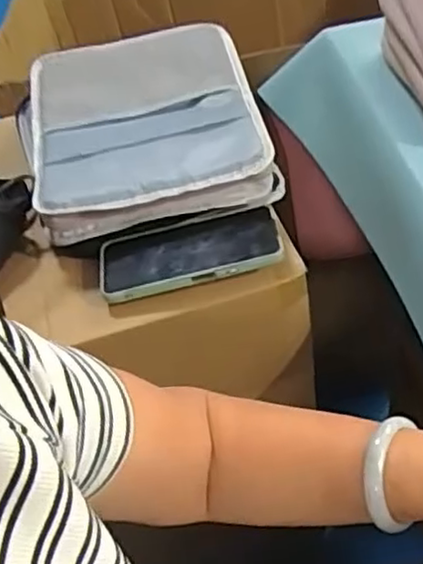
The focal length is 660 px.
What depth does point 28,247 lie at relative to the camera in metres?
0.67

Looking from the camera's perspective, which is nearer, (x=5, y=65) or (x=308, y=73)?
(x=308, y=73)

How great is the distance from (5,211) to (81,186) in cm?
7.3

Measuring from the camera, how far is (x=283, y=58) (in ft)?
2.89

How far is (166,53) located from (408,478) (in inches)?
22.47

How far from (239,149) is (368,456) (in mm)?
353

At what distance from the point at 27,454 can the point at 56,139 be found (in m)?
0.49

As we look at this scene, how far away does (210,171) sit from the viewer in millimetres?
615

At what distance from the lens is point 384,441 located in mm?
360

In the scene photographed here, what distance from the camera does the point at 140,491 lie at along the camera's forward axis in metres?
0.37

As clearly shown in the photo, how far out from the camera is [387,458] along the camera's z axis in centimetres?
35.1

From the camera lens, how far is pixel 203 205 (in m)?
0.62

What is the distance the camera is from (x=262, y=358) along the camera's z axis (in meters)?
0.67

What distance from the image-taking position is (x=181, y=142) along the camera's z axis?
656 mm

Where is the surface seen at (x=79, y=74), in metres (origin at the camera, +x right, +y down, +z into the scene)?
(-0.133, -0.212, 0.758)

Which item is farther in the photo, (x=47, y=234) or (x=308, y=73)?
(x=308, y=73)

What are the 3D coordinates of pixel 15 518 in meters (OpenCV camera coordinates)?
(-0.069, 0.085, 0.234)

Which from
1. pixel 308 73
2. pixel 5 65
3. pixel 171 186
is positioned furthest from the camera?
pixel 5 65

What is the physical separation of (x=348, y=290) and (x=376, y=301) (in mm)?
46

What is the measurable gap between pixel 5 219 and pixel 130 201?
0.391ft

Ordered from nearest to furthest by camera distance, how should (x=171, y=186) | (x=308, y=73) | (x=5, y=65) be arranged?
1. (x=171, y=186)
2. (x=308, y=73)
3. (x=5, y=65)

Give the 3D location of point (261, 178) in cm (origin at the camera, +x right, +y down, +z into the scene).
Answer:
(4.7, -9.1, 61.2)
